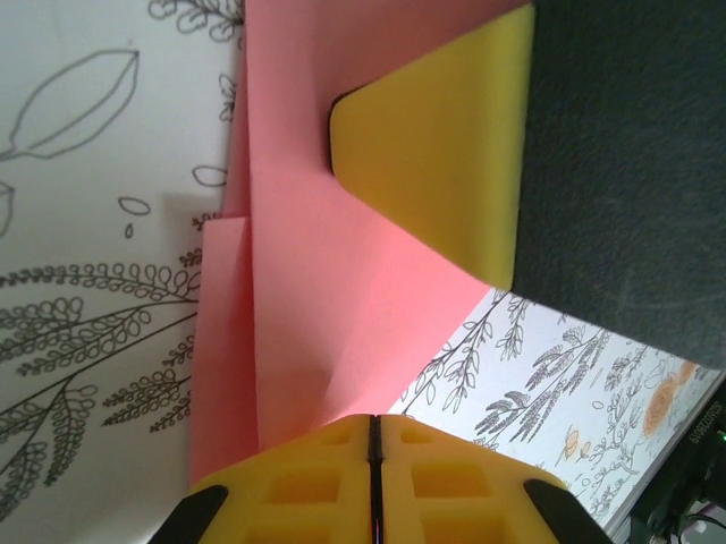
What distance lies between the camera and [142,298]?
72 mm

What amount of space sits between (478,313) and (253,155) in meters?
0.081

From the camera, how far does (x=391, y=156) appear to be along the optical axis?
69mm

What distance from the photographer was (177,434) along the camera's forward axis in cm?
8.2

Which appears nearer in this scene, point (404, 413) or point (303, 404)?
point (303, 404)

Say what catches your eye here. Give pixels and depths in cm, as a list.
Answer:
- paper [329, 261]: 9.1 cm

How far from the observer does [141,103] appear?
0.213 ft

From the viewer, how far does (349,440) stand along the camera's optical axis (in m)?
0.078

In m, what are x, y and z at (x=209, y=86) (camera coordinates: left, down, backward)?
(0.025, -0.030, -0.070)

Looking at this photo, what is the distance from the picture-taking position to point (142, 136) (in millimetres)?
66

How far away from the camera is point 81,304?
0.067 metres

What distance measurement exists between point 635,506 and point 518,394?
217 millimetres

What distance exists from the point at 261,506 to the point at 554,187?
5.6 cm

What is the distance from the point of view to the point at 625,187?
52 mm

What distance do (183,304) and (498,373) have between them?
104mm

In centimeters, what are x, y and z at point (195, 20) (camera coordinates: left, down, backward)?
(2.6, -3.8, -6.6)

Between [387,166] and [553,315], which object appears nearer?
[387,166]

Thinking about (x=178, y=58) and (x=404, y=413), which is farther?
(x=404, y=413)
